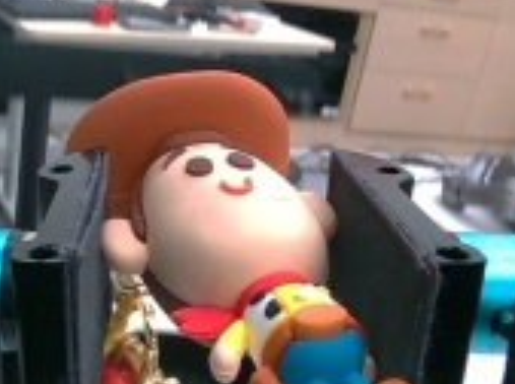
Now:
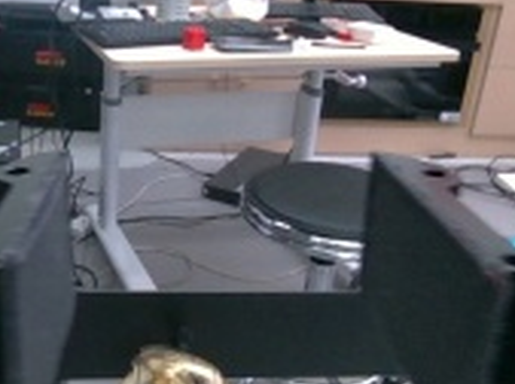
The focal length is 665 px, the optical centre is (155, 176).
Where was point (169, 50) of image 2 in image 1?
[79, 24]
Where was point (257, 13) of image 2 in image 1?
[159, 0]
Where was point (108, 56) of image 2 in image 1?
[21, 26]
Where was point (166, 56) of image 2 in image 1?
[76, 29]
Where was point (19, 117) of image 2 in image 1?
out of view
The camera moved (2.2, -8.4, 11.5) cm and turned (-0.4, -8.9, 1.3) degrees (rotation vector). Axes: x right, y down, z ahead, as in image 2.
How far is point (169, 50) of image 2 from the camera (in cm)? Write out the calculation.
Match in image 1: (79, 24)
Lens distortion: small
With the camera's turn undone = (79, 24) rotated by (0.4, 8.9, -1.3) degrees = (179, 21)
Shift in y = 21 - 50 = -29 px
Pixels from centre = 21 - 176 = -155 px
Depth = (focal length · move down - pixels from centre · move ahead) / shift = (665 · (-8.4) - (-155) · 11.5) / (-29) = (-5586 - (-1782.5)) / (-29) = -3803.5 / (-29) = 131.2 cm
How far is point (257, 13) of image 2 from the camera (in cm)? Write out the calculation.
Match in image 1: (159, 0)
Lens distortion: small
With the camera's turn undone = (159, 0) rotated by (0.4, 8.9, -1.3) degrees = (259, -8)
Shift in y = -8 - 13 = -21 px
Pixels from centre = -8 - 176 = -184 px
Depth = (focal length · move down - pixels from centre · move ahead) / shift = (665 · (-8.4) - (-184) · 11.5) / (-21) = (-5586 - (-2116)) / (-21) = -3470 / (-21) = 165.2 cm
